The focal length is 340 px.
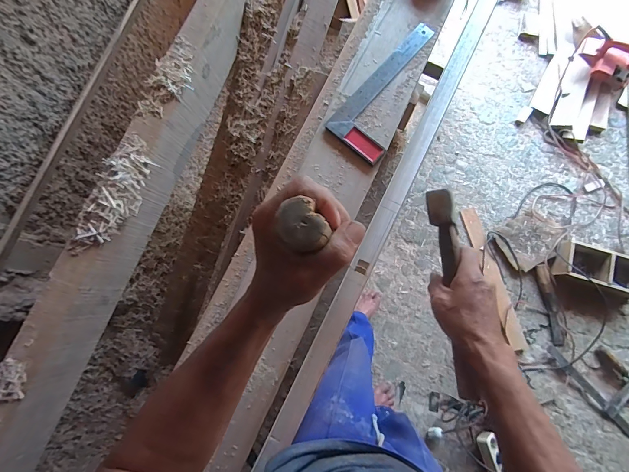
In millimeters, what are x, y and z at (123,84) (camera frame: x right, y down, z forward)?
(-511, -412, 944)

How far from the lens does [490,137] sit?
4.339 ft

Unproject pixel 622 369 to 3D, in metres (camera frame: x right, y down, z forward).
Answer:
(1.054, 0.452, 1.126)

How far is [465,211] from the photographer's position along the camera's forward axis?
1283 mm

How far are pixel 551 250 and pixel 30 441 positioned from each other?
4.864 feet

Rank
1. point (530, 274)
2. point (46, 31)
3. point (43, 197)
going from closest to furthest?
point (46, 31) → point (43, 197) → point (530, 274)

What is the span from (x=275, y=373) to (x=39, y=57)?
78.7 cm

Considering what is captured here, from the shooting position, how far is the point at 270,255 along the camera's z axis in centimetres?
27.7

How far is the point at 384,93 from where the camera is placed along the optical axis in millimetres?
648

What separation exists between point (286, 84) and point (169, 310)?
80.6cm

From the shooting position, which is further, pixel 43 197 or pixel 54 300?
pixel 43 197

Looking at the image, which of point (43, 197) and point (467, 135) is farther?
point (467, 135)

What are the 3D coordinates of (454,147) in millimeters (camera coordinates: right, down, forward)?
(569, -361, 1331)

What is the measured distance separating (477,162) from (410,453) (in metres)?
1.07

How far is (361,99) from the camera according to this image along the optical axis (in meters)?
0.65

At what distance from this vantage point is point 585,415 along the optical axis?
3.691 ft

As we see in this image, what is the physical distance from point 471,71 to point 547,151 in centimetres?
44.9

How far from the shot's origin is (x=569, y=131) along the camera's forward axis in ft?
4.13

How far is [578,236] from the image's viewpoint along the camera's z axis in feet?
4.05

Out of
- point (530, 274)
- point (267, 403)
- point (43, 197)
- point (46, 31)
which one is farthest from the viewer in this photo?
point (530, 274)

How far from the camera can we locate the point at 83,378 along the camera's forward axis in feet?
3.82

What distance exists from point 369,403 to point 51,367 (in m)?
0.57

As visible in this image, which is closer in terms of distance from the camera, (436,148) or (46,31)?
(46,31)
